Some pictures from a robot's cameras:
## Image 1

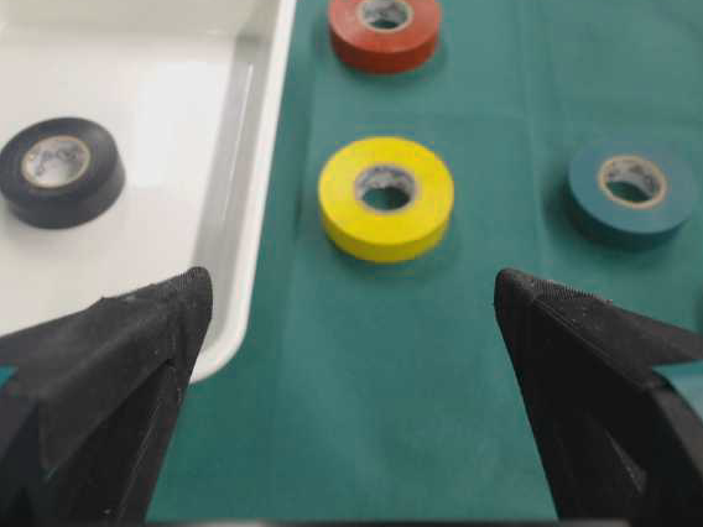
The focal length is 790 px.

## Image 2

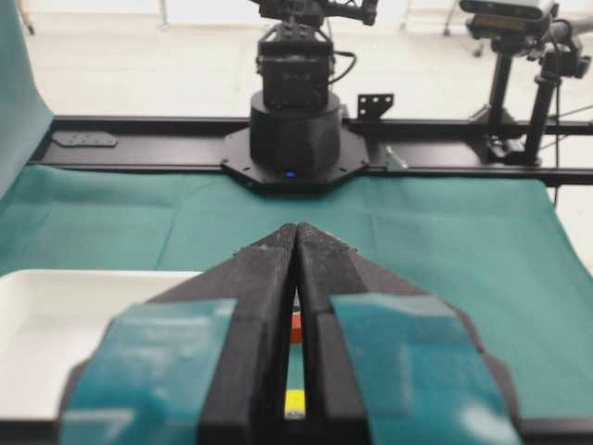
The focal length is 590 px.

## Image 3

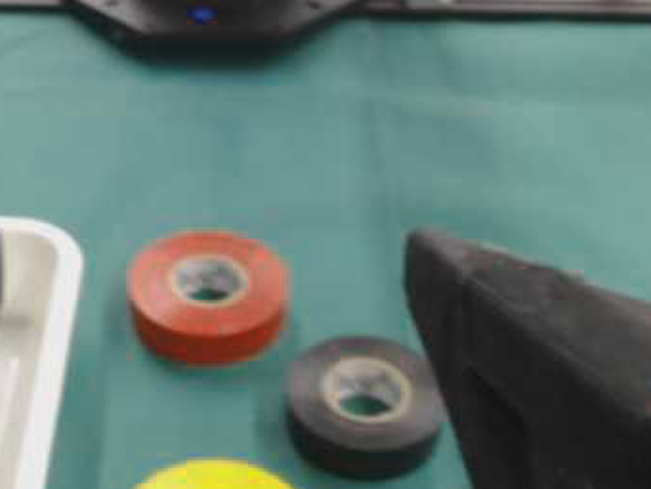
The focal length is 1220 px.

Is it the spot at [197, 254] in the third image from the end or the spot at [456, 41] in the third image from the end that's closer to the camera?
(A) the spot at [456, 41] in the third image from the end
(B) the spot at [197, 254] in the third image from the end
(B)
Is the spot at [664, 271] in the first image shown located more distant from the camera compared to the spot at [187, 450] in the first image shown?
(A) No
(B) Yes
(B)
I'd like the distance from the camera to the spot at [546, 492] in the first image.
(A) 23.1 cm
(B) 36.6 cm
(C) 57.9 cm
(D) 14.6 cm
(B)
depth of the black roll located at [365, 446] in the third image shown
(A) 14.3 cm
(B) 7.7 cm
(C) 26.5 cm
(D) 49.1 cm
(D)
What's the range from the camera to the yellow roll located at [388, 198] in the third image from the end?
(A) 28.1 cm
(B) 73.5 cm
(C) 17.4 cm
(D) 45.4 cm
(D)
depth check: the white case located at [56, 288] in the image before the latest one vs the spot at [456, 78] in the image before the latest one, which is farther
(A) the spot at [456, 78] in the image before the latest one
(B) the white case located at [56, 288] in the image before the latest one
(A)
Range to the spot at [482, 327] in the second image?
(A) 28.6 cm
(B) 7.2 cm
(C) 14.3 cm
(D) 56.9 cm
(D)
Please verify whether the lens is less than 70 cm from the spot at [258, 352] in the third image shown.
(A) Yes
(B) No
(A)
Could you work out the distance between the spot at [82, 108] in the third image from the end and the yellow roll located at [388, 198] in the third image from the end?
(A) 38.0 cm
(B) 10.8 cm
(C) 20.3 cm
(C)
